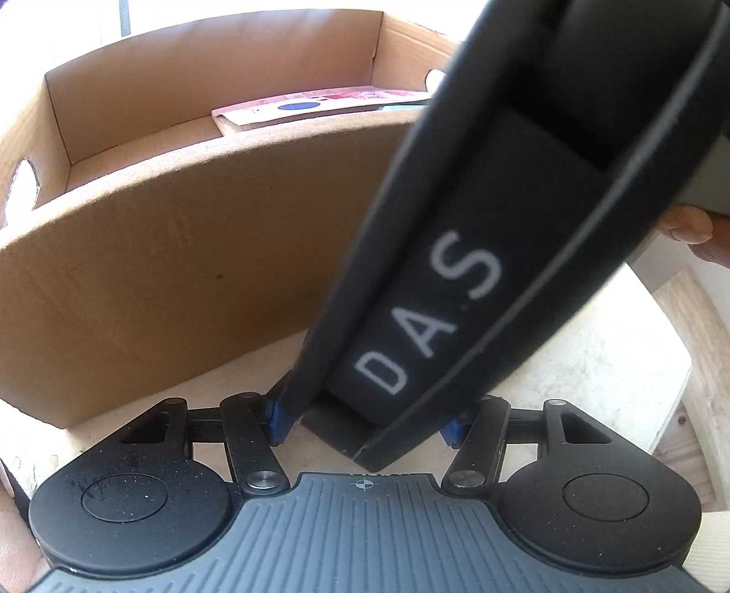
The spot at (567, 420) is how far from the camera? It's roughly 84 millimeters from the lens.
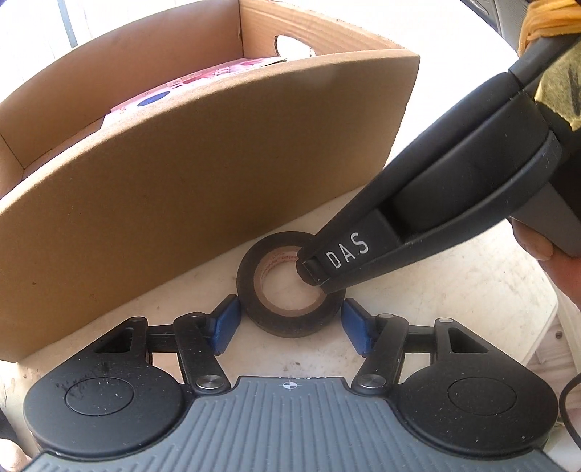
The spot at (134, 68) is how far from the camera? It's roughly 233 millimeters from the lens.
